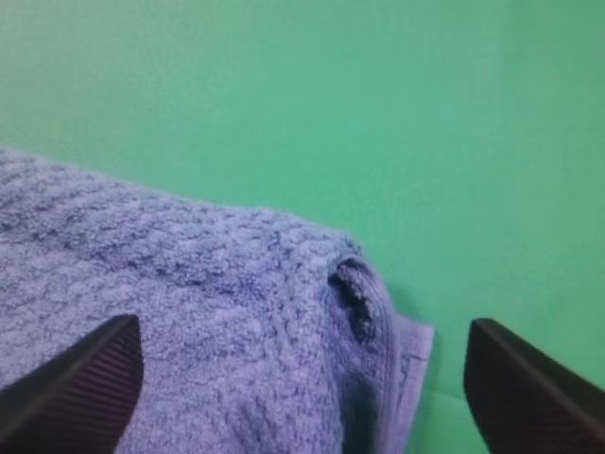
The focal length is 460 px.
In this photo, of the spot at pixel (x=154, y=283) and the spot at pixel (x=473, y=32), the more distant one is the spot at pixel (x=473, y=32).
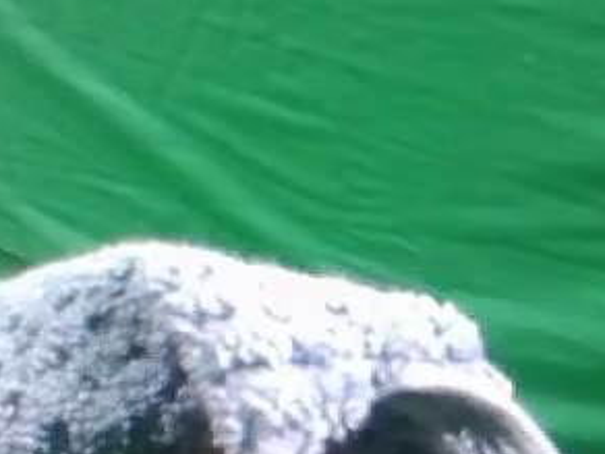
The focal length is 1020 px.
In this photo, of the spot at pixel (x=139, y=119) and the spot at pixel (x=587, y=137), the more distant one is the spot at pixel (x=139, y=119).
